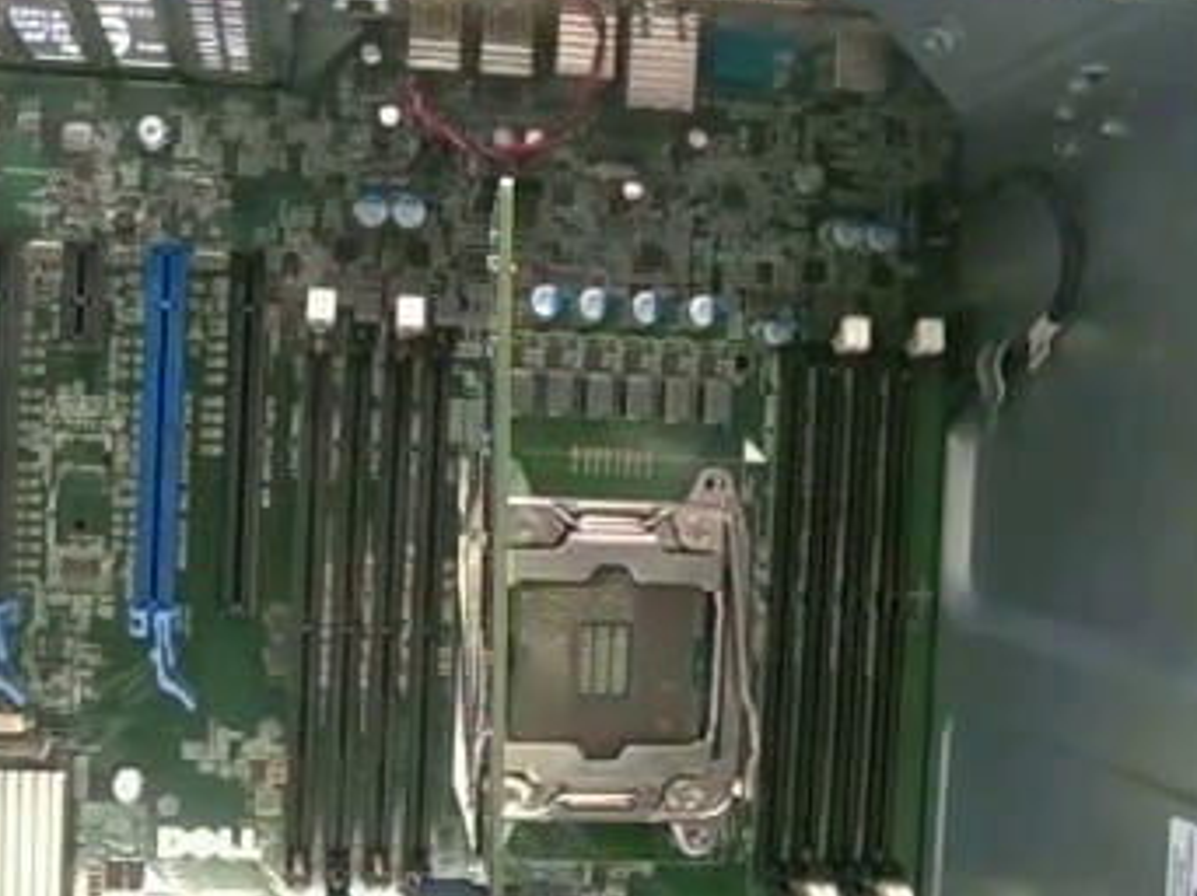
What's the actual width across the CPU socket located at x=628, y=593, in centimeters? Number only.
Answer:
6
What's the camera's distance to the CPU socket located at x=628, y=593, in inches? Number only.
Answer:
14
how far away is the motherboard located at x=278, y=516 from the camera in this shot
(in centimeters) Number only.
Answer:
35
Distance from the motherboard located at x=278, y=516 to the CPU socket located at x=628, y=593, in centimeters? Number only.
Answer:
9
